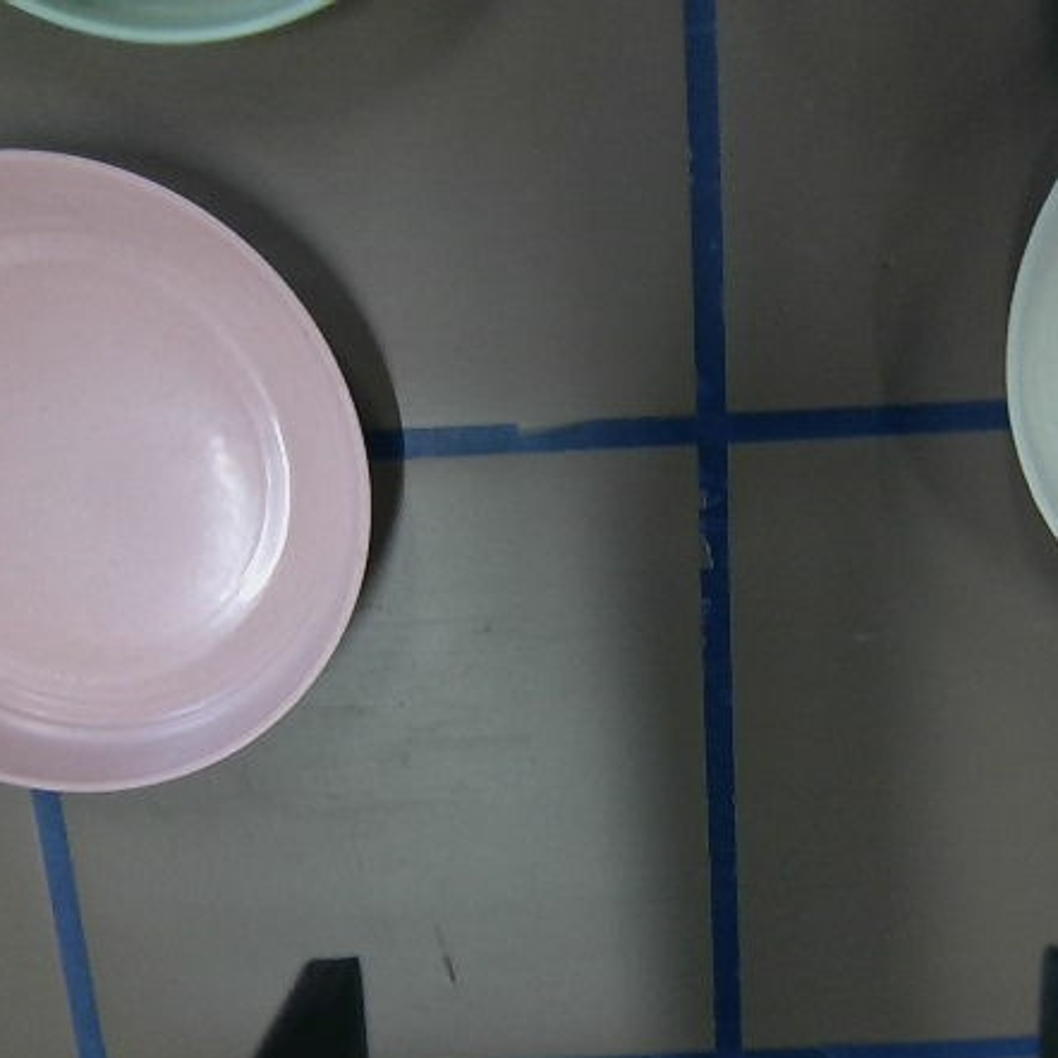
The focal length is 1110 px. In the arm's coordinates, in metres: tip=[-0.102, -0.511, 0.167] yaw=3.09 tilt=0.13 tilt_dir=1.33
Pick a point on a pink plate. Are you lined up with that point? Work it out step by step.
Pink plate: at (106, 477)
Where the gripper would land: (664, 619)
Error right in the image: about -0.167 m
Error up in the image: about 0.047 m
Image right, in the arm's axes = (cos(yaw), sin(yaw)) = (cos(3.09), sin(3.09)) = (-0.999, 0.052)
Image up, in the arm's axes = (-sin(yaw), cos(yaw)) = (-0.052, -0.999)
Move = error right * image right + error up * image up = -0.167 * (-0.999, 0.052) + 0.047 * (-0.052, -0.999) = (0.164, -0.056) m
Goal = tip + move = (-0.102, -0.511) + (0.164, -0.056) = (0.062, -0.567) m
Length of the move = sqrt(0.164^2 + (-0.056)^2) = 0.173 m
Lined up (within 0.02 m)? 0.173 >= 0.02, so no
